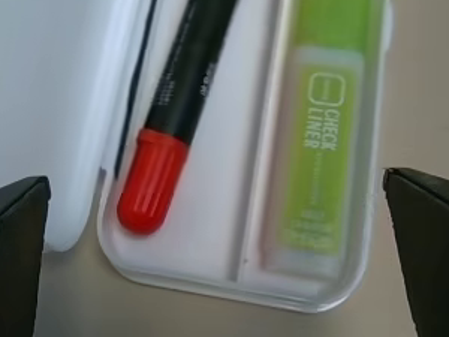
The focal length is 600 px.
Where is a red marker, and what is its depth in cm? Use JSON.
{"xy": [181, 96], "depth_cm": 19.5}
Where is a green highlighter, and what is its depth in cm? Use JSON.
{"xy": [331, 117], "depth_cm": 20.0}
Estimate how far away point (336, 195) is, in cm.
19.0
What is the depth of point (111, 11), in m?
0.209
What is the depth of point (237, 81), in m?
0.211
